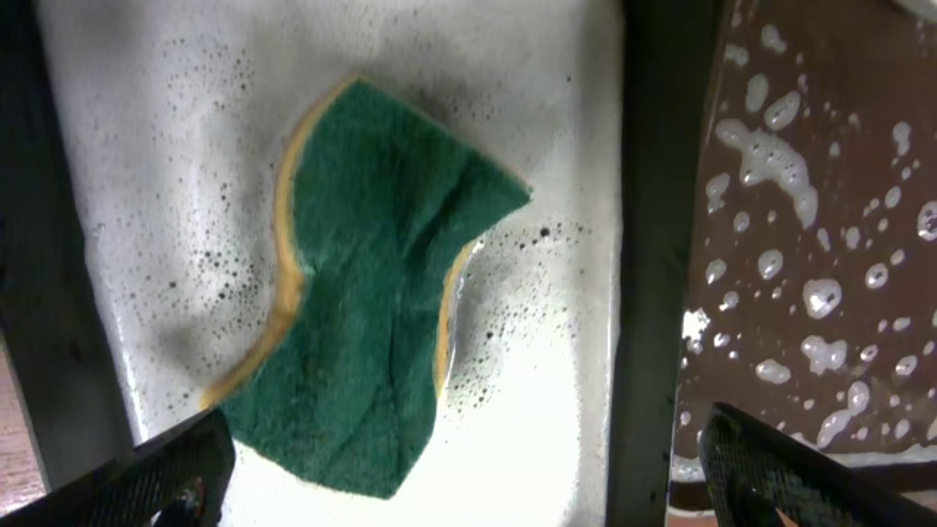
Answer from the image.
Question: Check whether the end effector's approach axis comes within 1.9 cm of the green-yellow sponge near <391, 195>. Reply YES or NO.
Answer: NO

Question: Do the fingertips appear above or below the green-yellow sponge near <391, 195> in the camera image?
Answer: below

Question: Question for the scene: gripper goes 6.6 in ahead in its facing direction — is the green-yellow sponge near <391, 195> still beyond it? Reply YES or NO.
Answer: NO

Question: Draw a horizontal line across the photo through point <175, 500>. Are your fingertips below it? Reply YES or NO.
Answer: NO

